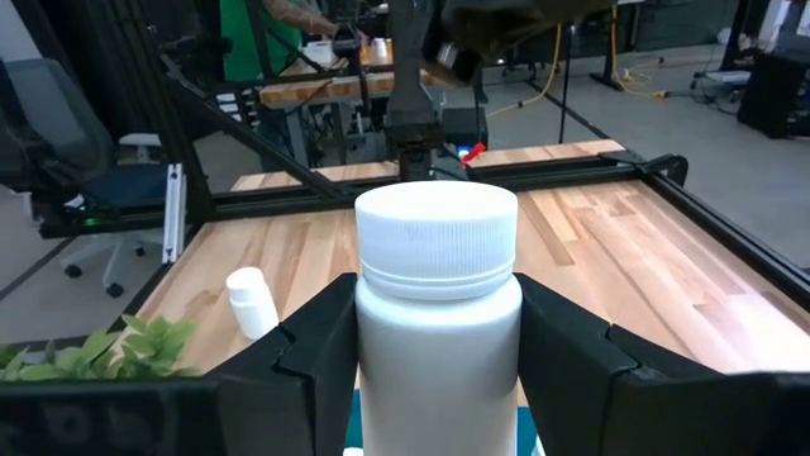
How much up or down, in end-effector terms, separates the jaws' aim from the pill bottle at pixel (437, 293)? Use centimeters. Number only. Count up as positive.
1.3
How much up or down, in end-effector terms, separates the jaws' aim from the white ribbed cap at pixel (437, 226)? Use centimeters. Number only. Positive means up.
2.7
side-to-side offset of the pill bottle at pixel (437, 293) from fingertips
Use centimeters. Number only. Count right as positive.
-0.4
